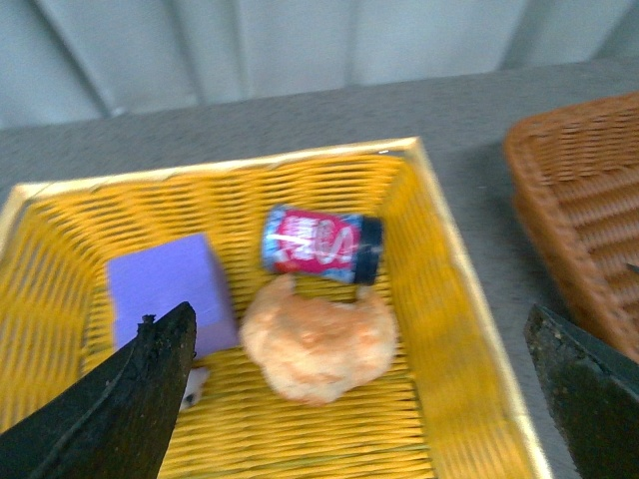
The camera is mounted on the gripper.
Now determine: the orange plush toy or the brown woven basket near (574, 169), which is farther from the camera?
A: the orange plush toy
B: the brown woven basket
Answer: B
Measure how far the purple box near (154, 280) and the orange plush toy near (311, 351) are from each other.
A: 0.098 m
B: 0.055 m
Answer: A
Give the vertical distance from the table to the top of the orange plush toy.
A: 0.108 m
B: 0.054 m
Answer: B
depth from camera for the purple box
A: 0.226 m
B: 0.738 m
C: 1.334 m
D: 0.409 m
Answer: A
